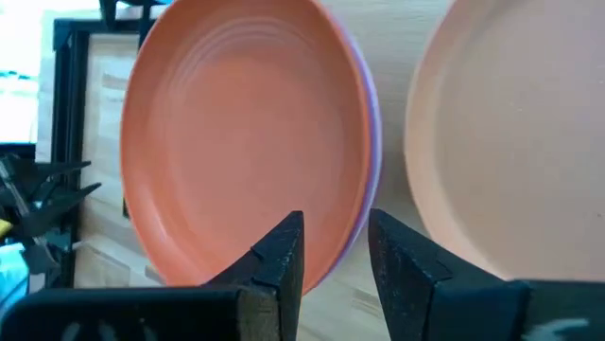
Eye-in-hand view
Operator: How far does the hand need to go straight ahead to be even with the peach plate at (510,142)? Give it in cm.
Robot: 4.5 centimetres
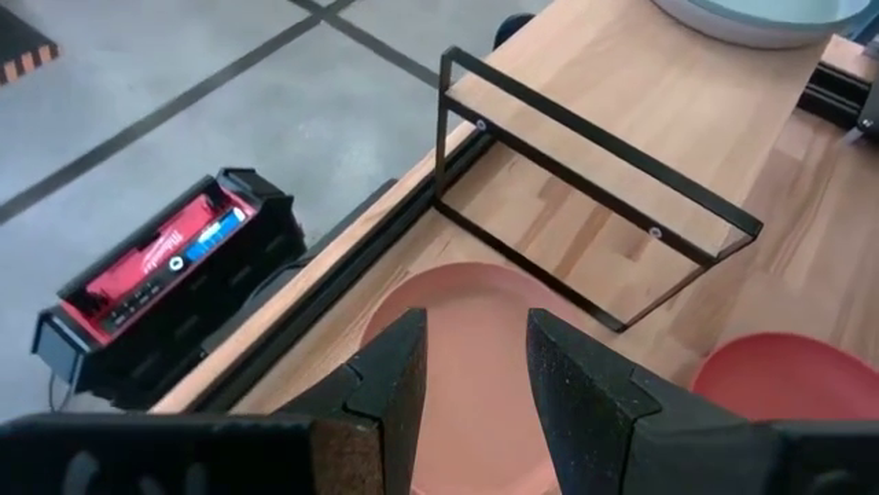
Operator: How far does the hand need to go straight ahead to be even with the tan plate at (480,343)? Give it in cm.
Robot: 22.5 centimetres
